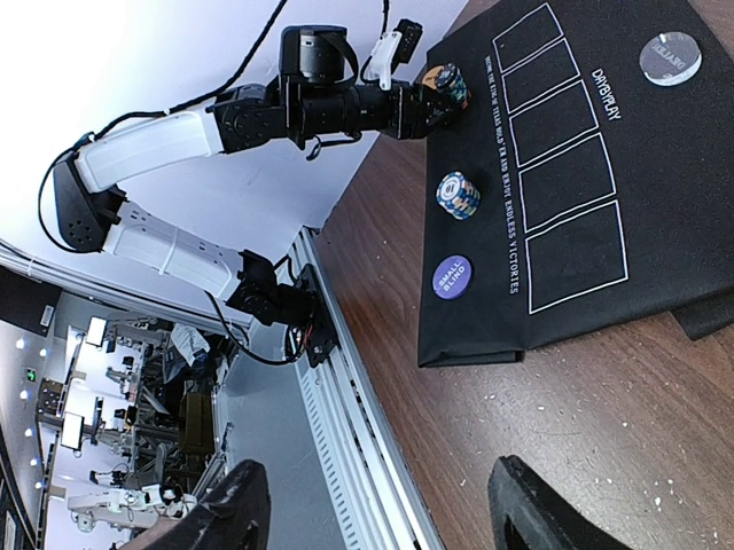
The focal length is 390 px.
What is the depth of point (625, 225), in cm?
24.5
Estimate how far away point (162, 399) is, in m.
3.350
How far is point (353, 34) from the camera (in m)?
0.569
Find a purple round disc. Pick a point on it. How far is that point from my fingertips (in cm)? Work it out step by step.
Where the fingertips would meet: pixel (378, 481), depth: about 9.2 cm
Purple round disc: pixel (452, 275), depth: about 39.0 cm
Ahead = object depth - fingertip depth = 39.0 - 9.2 = 29.8 cm
Right of the fingertips: about 8.0 cm
Down from the fingertips: about -5.2 cm
Straight-line distance = sqrt(ahead^2 + right^2 + down^2) = sqrt(29.8^2 + 8.0^2 + (-5.2)^2) = 31.3 cm
